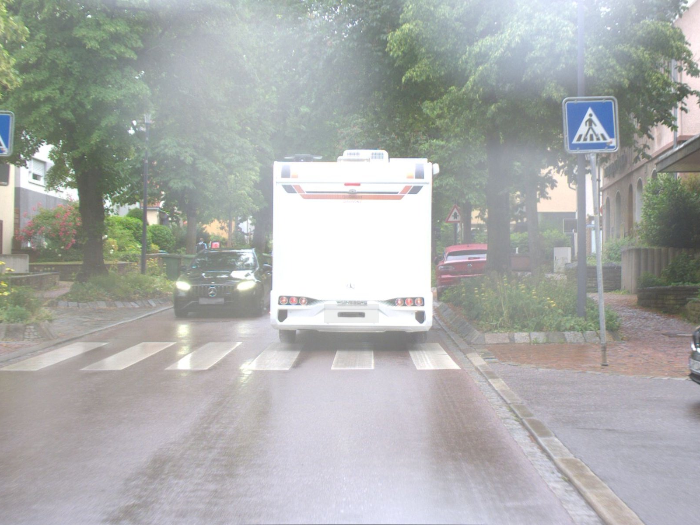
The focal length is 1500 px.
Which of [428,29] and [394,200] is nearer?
[394,200]

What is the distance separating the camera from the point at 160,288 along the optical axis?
121ft

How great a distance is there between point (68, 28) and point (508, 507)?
25745 millimetres

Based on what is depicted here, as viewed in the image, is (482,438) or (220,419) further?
(220,419)

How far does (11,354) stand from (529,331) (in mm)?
7541

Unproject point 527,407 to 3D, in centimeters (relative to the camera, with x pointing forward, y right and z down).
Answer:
(1340, 159, 129)

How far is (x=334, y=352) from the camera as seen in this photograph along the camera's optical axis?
2033 cm

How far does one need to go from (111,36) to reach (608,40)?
11565mm

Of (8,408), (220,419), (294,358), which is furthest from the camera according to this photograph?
(294,358)

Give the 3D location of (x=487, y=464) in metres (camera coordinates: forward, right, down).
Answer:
(10.18, 0.93, 1.36)

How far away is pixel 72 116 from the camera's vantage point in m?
32.7

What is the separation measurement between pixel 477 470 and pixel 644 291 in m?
29.3

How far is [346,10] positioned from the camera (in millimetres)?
28099

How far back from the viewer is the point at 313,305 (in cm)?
2025

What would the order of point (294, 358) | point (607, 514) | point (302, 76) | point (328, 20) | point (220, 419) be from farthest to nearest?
point (302, 76) → point (328, 20) → point (294, 358) → point (220, 419) → point (607, 514)

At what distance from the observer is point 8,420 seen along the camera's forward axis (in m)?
12.8

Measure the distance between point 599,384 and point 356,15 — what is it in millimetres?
13663

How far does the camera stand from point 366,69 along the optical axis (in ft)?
95.2

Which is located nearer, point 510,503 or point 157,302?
point 510,503

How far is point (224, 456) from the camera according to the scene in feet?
34.4

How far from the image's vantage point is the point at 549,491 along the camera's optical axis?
895 centimetres

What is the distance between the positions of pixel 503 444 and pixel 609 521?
9.74 ft

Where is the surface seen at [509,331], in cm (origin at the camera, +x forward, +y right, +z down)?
(2240, 238, 103)
